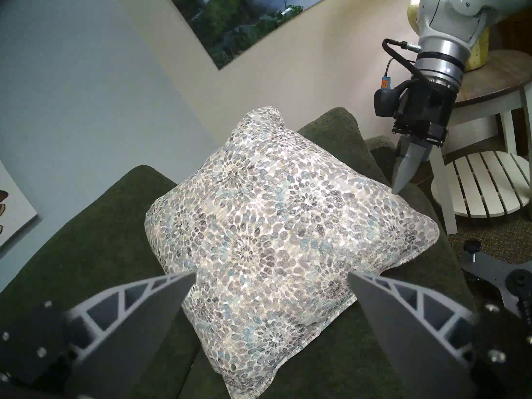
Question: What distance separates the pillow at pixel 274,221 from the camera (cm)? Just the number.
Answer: 34.7

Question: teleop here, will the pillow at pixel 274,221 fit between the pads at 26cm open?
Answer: no

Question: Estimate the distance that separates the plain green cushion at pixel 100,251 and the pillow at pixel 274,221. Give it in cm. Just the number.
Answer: 44.2

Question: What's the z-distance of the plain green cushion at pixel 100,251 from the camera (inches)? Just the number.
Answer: 20.0

